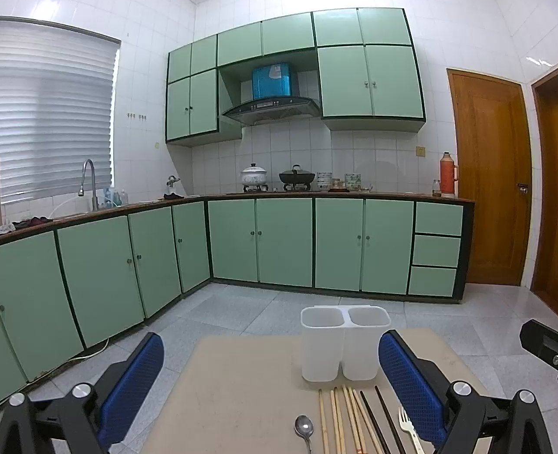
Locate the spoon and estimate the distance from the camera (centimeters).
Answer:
(309, 452), 26.2 centimeters

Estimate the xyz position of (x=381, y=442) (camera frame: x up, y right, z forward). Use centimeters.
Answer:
(-29.7, 15.0, 26.3)

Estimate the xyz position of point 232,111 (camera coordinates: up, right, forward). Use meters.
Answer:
(0.997, -0.384, 2.116)

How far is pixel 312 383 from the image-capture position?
41.3cm

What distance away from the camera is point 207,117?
2.209 metres

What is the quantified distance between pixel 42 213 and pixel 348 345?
192.7 centimetres

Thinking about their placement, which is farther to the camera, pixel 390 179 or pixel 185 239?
pixel 390 179

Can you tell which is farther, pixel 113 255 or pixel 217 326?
pixel 217 326

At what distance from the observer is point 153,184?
2308 millimetres

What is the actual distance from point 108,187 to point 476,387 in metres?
2.381

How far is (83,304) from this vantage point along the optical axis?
1110mm

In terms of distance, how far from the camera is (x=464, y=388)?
60 millimetres

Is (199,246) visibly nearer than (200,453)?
No

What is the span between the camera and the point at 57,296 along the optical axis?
0.966 metres

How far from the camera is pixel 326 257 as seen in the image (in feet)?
6.406

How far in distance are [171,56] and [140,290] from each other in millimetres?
2351

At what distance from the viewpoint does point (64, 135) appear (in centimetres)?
138.9

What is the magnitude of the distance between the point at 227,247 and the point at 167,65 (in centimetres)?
204.9
